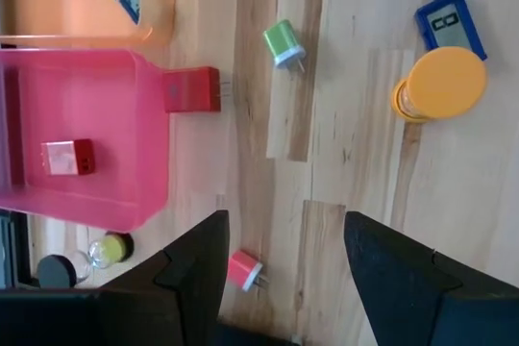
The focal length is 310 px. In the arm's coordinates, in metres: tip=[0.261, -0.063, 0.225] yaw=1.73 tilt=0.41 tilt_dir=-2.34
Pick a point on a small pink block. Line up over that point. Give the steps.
Small pink block: pixel (246, 269)
Going straight down, the gripper lands at: (321, 190)
Gap right in the image ≈ -0.078 m
Gap up in the image ≈ -0.086 m
Image right, in the arm's axes = (cos(yaw), sin(yaw)) = (cos(1.73), sin(1.73)) = (-0.159, 0.987)
Image up, in the arm's axes = (-sin(yaw), cos(yaw)) = (-0.987, -0.159)
Move = gap right × image right + gap up × image up = -0.078 × (-0.159, 0.987) + (-0.086) × (-0.987, -0.159) = (0.097, -0.063) m
Target = tip + move = (0.261, -0.063) + (0.097, -0.063) = (0.358, -0.126) m
Length of the move = √(0.097² + (-0.063)²) = 0.116 m
Lined up before the move (within 0.02 m)? 0.116 ≥ 0.02, so no
